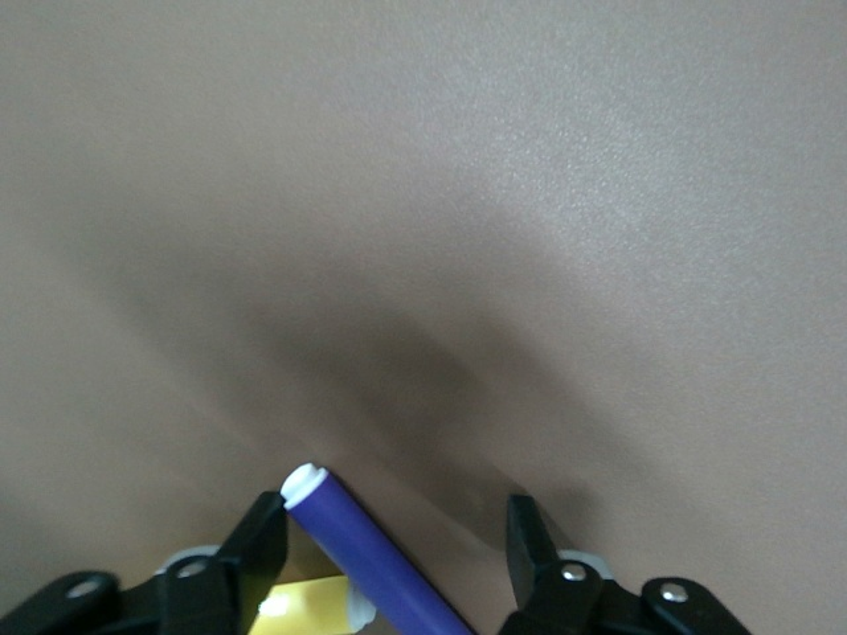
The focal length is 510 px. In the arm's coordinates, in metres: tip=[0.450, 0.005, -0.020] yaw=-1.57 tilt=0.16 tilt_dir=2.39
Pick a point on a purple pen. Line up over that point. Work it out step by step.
Purple pen: at (377, 557)
Going straight down, the gripper lands at: (395, 517)
Offset right in the image ≈ -0.002 m
Offset up in the image ≈ -0.001 m
Image right, in the arm's axes = (cos(yaw), sin(yaw)) = (cos(-1.57), sin(-1.57)) = (0.001, -1.000)
Image up, in the arm's axes = (-sin(yaw), cos(yaw)) = (1.000, 0.001)
Move = offset right × image right + offset up × image up = -0.002 × (0.001, -1.000) + (-0.001) × (1.000, 0.001) = (-0.001, 0.002) m
Goal = tip + move = (0.450, 0.005) + (-0.001, 0.002) = (0.449, 0.007) m
Distance to move = √((-0.001)² + 0.002²) = 0.002 m
Already lined up (within 0.02 m)? 0.002 < 0.02, so yes
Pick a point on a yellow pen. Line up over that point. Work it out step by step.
Yellow pen: at (298, 602)
Going straight down, the gripper lands at: (395, 517)
Offset right in the image ≈ -0.027 m
Offset up in the image ≈ -0.018 m
Image right, in the arm's axes = (cos(yaw), sin(yaw)) = (cos(-1.57), sin(-1.57)) = (0.001, -1.000)
Image up, in the arm's axes = (-sin(yaw), cos(yaw)) = (1.000, 0.001)
Move = offset right × image right + offset up × image up = -0.027 × (0.001, -1.000) + (-0.018) × (1.000, 0.001) = (-0.018, 0.027) m
Goal = tip + move = (0.450, 0.005) + (-0.018, 0.027) = (0.432, 0.032) m
Distance to move = √((-0.018)² + 0.027²) = 0.032 m
Already lined up (within 0.02 m)? 0.032 ≥ 0.02, so no
